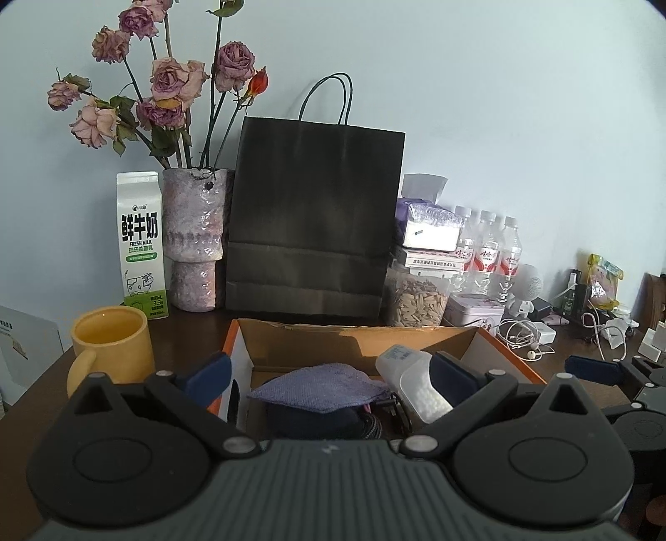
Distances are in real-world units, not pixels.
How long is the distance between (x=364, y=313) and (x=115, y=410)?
457 mm

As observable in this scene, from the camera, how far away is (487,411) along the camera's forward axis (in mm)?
69

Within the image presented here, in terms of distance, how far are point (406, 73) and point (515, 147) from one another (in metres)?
0.29

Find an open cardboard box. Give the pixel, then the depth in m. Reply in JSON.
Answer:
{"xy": [358, 337], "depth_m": 0.373}

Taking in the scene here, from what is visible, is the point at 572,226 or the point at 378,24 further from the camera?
the point at 572,226

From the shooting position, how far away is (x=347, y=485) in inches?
1.85

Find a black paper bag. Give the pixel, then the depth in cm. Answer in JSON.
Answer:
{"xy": [312, 221], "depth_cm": 46.9}

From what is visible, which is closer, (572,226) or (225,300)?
(225,300)

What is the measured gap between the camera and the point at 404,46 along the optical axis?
46.8cm

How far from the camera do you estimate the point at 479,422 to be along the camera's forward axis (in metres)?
0.07

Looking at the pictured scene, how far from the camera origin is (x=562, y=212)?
0.60 metres

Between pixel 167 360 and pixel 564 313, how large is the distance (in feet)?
2.83

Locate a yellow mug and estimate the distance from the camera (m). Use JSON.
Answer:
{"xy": [110, 348], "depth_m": 0.240}

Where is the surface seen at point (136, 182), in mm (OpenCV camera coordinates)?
(-291, -143, 386)

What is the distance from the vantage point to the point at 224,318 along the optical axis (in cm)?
49.4

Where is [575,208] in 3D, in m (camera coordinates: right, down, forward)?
(0.624, -0.178, 0.597)

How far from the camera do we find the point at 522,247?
0.57 m

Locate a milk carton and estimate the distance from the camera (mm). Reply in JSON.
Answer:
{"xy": [142, 246], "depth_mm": 402}

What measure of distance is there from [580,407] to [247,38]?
0.66 m

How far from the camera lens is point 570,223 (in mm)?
609

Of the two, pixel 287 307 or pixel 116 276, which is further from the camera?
pixel 116 276

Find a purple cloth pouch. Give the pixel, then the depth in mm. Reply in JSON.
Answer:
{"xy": [319, 387], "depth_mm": 273}
